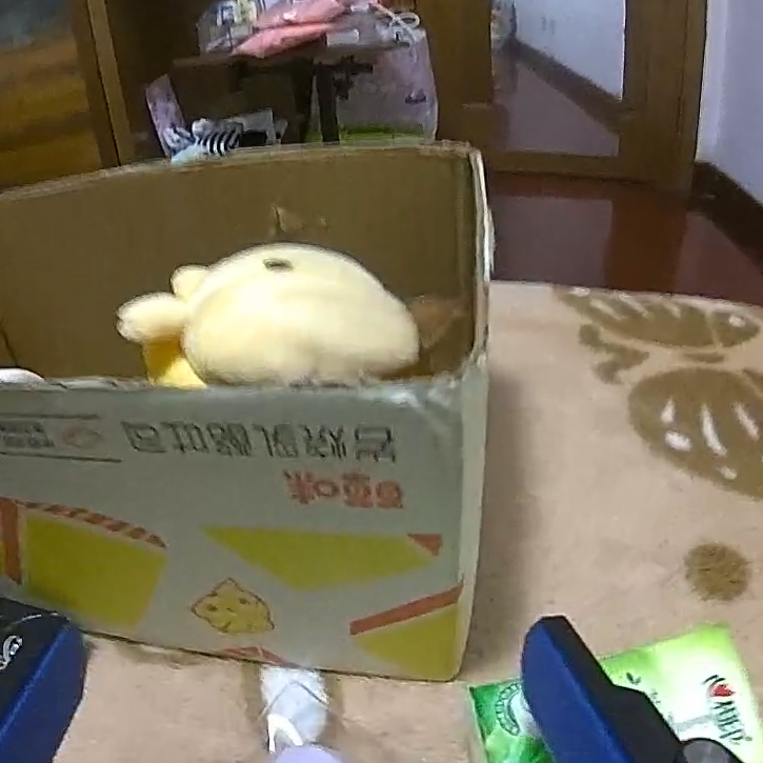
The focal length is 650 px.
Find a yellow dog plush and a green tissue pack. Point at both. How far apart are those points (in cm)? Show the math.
Yellow dog plush: at (274, 314), depth ~ 12.5 cm
Green tissue pack: at (695, 680), depth ~ 13.4 cm
Gap in the image plane ~ 13.4 cm
Depth gap = 13.4 - 12.5 = 0.9 cm
Total distance = sqrt(gap in the image plane**2 + depth gap**2) = sqrt(13.4**2 + 0.9**2) = 13.4 cm
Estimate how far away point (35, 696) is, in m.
0.09
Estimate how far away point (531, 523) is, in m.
0.22
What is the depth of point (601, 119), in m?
1.62
